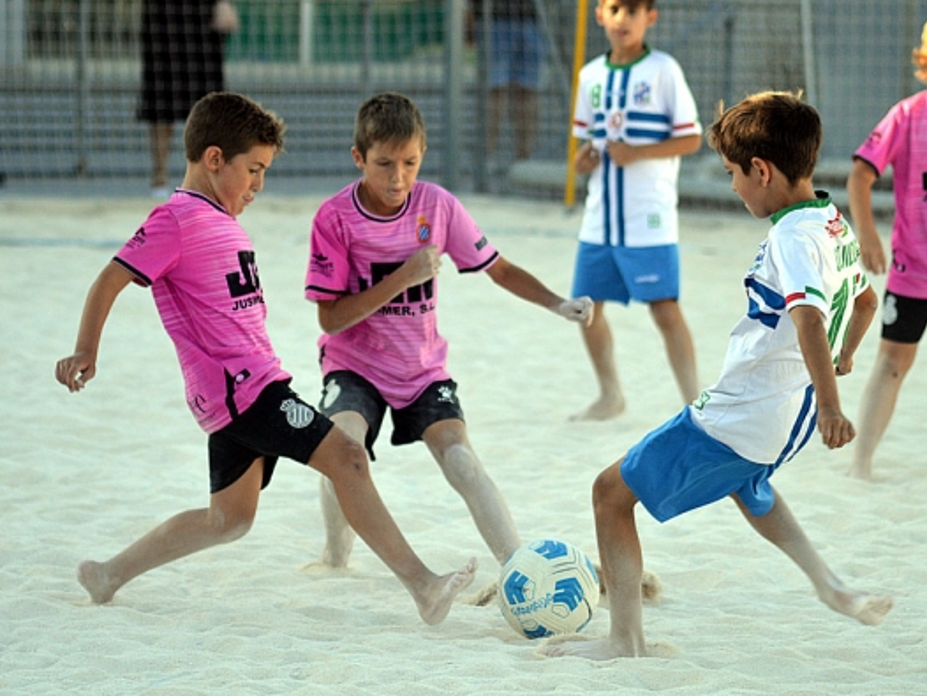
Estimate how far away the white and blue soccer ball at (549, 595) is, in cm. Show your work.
Opposite edges: (497, 589), (600, 589)
Real size ≈ 26.3 cm
Apparent size = 600 - 497 = 103 px
Focal length ≈ 2960 px
Depth = focal length × real size / apparent size = 2960 × 26.3 / 103 = 755.8 cm
